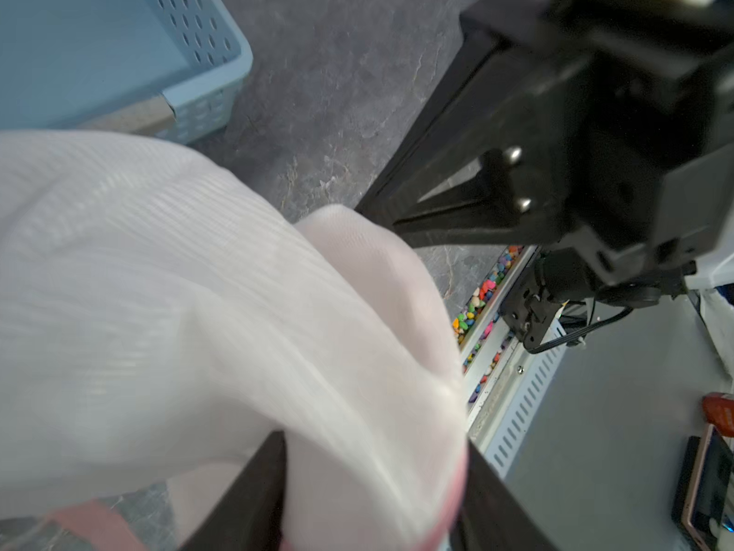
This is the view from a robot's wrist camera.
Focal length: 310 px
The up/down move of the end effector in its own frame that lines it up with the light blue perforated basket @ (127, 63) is 113 millimetres up.
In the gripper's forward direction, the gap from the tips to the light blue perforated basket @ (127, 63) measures 226 millimetres.
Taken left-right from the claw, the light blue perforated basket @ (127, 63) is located 184 millimetres left.
